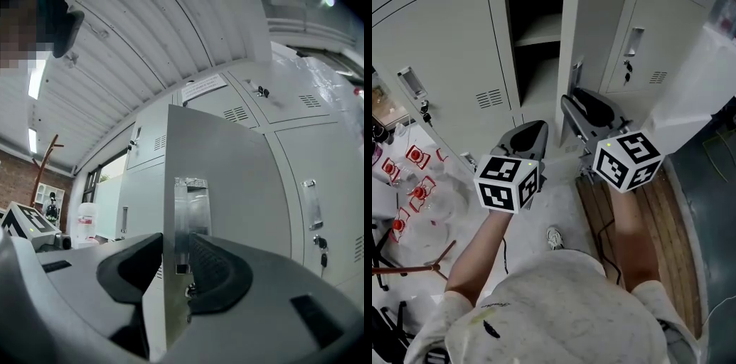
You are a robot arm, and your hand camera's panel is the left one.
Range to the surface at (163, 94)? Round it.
4 ft.
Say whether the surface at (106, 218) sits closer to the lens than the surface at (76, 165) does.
Yes.
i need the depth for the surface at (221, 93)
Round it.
1 ft.
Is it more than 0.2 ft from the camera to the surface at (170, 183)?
Yes.
